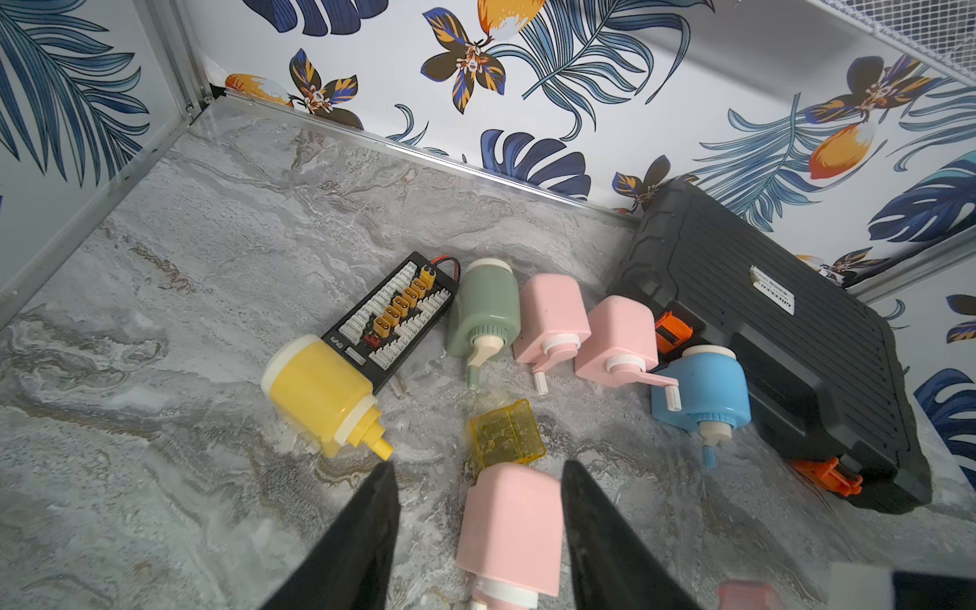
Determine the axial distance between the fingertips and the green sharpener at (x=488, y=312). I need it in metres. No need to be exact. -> It's 0.19 m.
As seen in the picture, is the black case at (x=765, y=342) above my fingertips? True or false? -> True.
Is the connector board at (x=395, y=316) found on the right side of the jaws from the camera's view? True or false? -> False
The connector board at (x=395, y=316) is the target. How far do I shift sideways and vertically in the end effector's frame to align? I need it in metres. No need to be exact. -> You'd move 0.08 m left and 0.08 m down.
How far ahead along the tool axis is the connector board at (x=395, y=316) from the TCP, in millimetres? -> 220 mm in the pointing direction.
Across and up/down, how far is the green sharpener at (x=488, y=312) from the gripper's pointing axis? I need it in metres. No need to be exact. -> Shift 0.01 m right and 0.06 m down.
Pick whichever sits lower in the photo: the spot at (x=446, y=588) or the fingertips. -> The spot at (x=446, y=588) is lower in the photo.
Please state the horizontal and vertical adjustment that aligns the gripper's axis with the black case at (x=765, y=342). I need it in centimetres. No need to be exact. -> Move 33 cm right and 14 cm down.
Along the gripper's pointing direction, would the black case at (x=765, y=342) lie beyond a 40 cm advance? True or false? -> False
